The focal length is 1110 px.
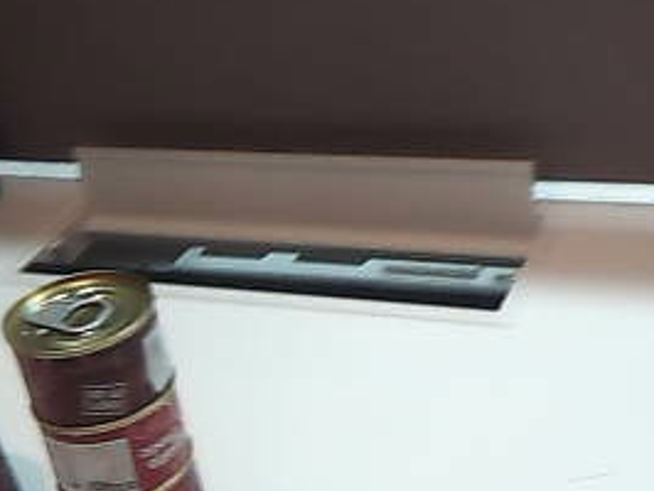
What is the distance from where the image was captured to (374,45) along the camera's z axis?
0.765 meters

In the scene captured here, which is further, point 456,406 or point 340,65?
point 340,65

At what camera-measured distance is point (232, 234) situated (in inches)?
33.41

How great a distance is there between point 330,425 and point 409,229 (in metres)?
0.210

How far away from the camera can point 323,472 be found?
1.939ft

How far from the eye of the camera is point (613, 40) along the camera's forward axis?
69.4 cm

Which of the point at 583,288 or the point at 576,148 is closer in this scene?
the point at 583,288

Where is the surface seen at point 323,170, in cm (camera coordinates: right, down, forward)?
(-0.2, -5.3, 80.1)

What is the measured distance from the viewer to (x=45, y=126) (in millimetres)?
937

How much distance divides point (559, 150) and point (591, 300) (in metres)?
0.123

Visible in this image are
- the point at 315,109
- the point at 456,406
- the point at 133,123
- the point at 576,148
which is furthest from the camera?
the point at 133,123

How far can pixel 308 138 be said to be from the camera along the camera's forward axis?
834mm

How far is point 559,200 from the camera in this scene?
797 millimetres

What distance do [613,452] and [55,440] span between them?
28.3 centimetres

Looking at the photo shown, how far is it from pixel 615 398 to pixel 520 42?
25.1cm

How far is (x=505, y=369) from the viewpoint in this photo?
63.8cm

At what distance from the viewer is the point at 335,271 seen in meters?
0.772

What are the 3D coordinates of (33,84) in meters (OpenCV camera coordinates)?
(-0.230, -0.126, 0.915)

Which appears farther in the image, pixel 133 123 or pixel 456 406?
pixel 133 123

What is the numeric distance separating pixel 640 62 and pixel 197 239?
13.79 inches

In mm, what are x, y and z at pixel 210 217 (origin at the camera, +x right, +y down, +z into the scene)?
(-88, -21, 865)

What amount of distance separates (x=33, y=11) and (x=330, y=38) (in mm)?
242

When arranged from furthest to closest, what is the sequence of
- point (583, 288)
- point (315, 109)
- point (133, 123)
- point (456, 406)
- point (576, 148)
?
point (133, 123) > point (315, 109) > point (576, 148) > point (583, 288) > point (456, 406)
